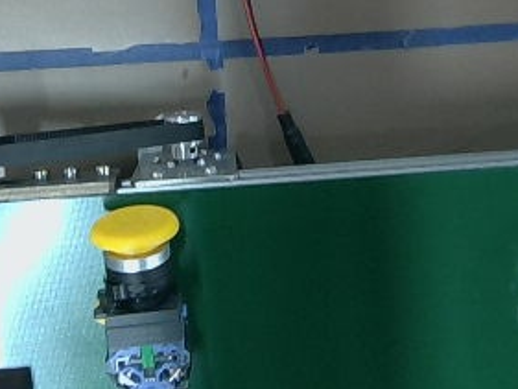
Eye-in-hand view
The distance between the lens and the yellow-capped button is 0.374 meters.
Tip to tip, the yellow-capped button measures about 0.039 meters.
